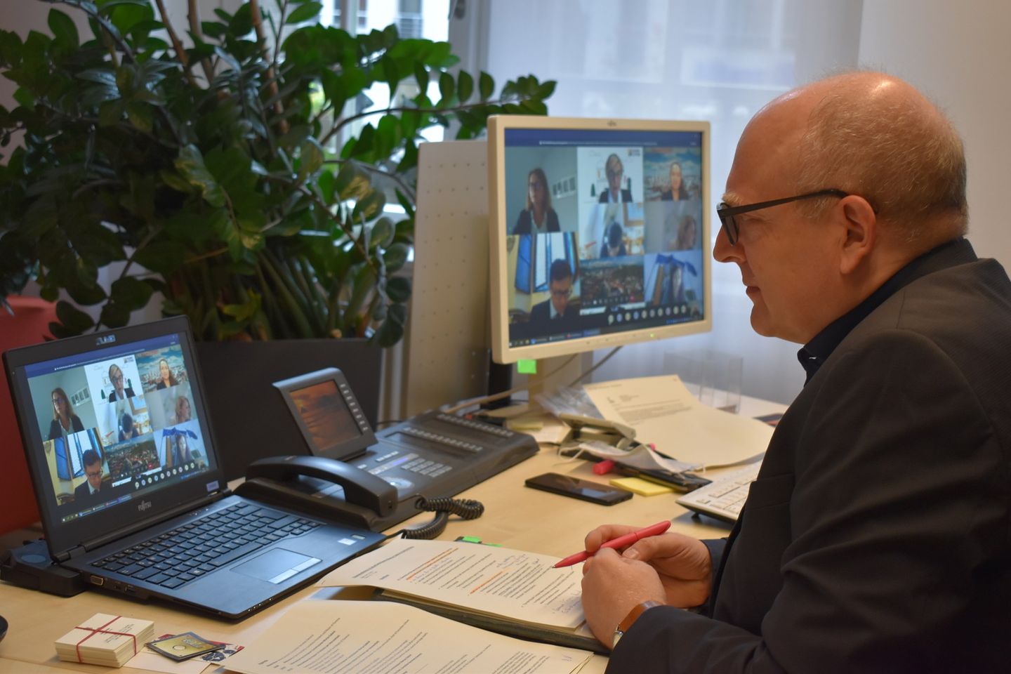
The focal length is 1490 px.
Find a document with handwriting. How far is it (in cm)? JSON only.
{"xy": [477, 587], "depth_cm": 146.3}
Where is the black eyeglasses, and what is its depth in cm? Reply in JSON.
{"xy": [737, 210], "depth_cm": 137.2}
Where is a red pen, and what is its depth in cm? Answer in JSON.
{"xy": [618, 543], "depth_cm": 149.7}
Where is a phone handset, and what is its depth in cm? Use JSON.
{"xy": [331, 472], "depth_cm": 166.1}
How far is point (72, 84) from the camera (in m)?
2.017
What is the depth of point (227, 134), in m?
2.066
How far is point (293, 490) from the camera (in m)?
1.668
